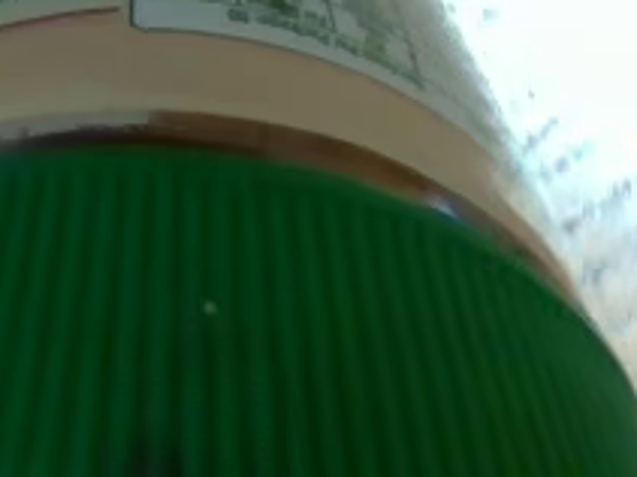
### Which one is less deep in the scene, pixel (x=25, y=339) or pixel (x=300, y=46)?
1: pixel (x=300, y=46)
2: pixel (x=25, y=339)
2: pixel (x=25, y=339)

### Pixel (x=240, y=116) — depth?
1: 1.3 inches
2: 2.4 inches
2: 2.4 inches

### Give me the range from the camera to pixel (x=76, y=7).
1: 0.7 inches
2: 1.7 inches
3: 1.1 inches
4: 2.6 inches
4: 2.6 inches

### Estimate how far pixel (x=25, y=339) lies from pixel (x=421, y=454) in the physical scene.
0.8 inches.

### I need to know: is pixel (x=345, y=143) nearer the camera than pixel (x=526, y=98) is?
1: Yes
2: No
1: Yes

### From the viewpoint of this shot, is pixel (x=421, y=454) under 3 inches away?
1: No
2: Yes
2: Yes

